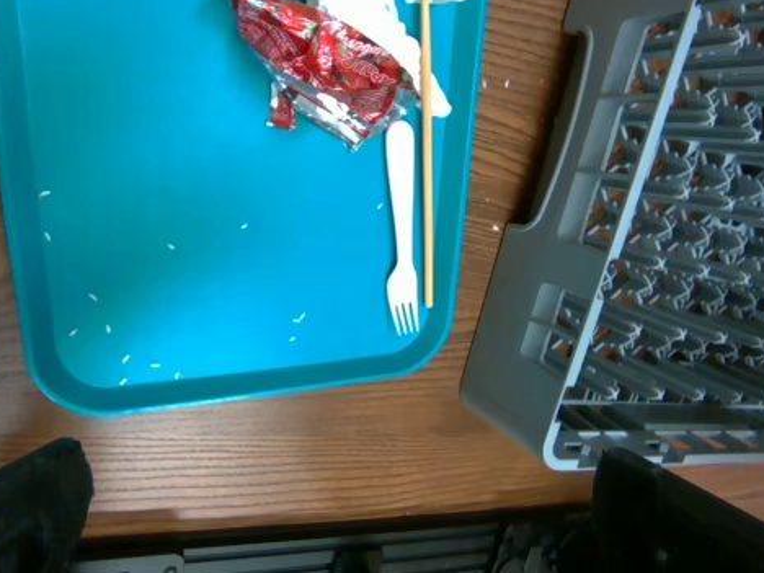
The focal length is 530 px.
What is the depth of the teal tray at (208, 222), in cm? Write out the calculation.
Physical size ≈ 30.0 cm
Edges: (2, 200), (464, 200)
Apparent size = 464 - 2 = 462 px
Depth = focal length × physical size / apparent size = 530 × 30.0 / 462 = 34.4 cm
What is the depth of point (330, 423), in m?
0.434
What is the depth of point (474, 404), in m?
0.459
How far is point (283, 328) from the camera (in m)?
0.388
